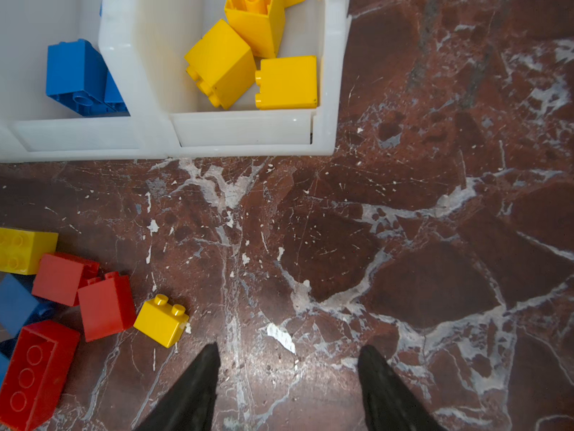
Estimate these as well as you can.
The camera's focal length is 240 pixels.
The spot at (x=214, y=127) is 42 mm above the table.
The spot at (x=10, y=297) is 15 mm above the table.
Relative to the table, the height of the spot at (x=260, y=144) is 35 mm.
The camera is 190 mm above the table.
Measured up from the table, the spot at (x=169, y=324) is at 16 mm.
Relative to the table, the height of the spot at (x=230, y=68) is 34 mm.
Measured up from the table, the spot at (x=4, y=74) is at 51 mm.
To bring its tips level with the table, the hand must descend 91 mm.
